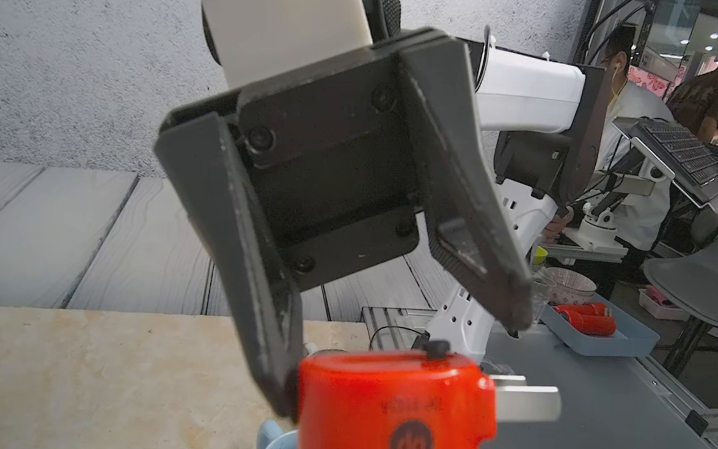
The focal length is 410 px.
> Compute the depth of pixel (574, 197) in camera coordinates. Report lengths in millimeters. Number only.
399
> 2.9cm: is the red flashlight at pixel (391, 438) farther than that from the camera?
yes
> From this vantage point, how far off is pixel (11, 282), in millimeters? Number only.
661
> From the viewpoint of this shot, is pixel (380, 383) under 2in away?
no
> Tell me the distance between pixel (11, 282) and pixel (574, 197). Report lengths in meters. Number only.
0.809
